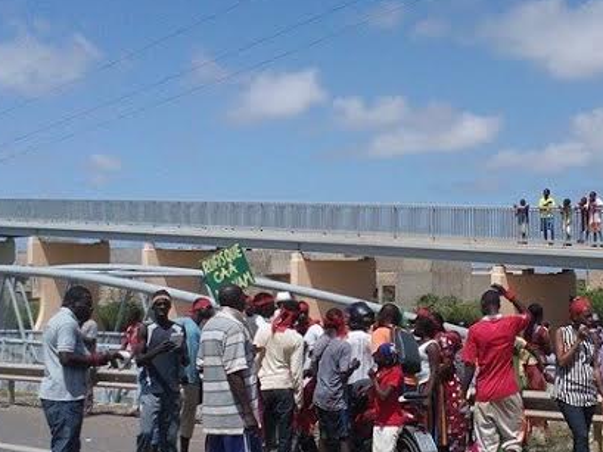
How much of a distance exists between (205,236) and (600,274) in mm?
16624

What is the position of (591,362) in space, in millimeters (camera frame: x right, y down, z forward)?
(2505, 1187, 9071)

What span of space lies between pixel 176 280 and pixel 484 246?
45.6 feet

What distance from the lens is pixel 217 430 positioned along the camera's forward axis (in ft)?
26.7

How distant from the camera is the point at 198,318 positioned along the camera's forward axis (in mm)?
11020

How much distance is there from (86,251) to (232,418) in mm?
44045

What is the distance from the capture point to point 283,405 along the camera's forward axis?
9.80 metres

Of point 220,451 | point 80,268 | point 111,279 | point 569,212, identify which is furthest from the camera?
point 569,212

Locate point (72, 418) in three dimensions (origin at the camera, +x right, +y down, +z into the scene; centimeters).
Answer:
(-182, 155, 885)

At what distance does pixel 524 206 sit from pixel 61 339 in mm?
23643

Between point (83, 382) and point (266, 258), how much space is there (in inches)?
1797

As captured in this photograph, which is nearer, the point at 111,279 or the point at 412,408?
the point at 412,408

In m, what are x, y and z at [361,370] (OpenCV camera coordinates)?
(0.55, 1.31, 9.71)

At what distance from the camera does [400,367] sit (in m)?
9.38

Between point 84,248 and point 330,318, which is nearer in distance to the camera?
point 330,318

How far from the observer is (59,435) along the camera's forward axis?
345 inches

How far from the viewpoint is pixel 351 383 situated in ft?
31.8

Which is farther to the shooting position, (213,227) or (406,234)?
(213,227)

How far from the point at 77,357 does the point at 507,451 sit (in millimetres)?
3603

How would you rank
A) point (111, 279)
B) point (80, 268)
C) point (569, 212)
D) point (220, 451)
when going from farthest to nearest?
1. point (569, 212)
2. point (80, 268)
3. point (111, 279)
4. point (220, 451)

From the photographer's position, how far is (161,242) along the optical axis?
149ft

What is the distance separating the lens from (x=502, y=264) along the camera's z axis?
3198cm

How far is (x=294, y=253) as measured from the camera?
39.6 m
